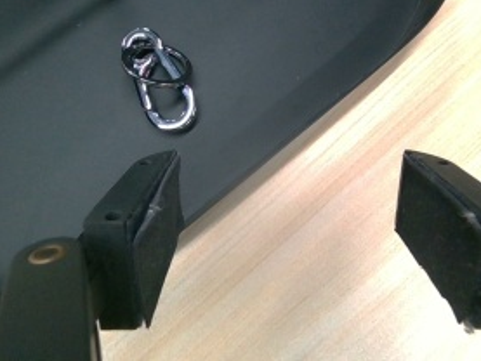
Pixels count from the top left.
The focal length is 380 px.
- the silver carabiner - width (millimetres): 27
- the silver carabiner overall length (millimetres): 53
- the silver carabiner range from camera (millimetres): 174
